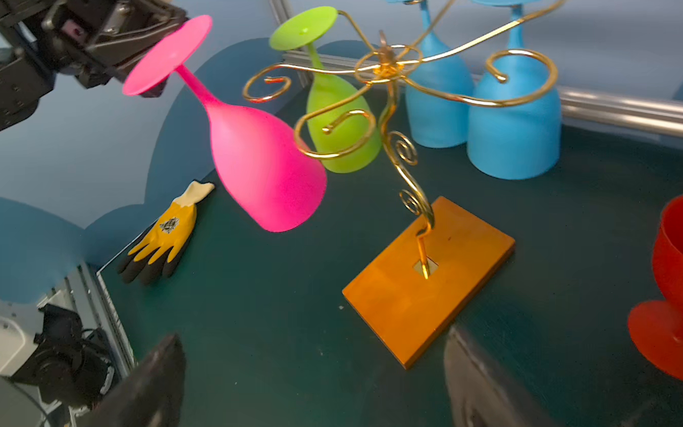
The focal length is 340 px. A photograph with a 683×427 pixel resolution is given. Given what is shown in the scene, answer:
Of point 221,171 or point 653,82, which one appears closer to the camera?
point 221,171

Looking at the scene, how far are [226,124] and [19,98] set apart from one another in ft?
0.717

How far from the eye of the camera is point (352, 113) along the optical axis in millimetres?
384

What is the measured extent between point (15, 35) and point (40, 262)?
24.55 inches

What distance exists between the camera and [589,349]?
42.5cm

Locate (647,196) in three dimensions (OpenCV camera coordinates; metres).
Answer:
(0.405, -0.025, 0.506)

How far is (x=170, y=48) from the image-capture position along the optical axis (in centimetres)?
22.6

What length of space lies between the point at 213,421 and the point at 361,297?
0.810 feet

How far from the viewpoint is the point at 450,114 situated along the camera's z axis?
1.272 ft

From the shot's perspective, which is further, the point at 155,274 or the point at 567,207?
the point at 155,274

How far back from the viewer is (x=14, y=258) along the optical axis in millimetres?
671

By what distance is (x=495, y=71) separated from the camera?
0.208 meters

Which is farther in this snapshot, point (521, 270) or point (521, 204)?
point (521, 204)

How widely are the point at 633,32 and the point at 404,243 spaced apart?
15.73 inches

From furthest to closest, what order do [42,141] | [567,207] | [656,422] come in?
[42,141], [567,207], [656,422]

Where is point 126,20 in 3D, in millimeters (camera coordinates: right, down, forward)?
(-183, -152, 254)

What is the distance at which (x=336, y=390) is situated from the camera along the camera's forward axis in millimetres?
465

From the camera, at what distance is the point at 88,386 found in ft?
1.658

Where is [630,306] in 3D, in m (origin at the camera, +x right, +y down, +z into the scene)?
(0.318, 0.092, 0.439)

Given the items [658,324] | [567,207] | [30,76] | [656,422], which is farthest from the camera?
[567,207]

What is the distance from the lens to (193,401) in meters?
0.506

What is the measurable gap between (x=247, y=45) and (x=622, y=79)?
0.786 metres

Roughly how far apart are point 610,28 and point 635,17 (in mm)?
27
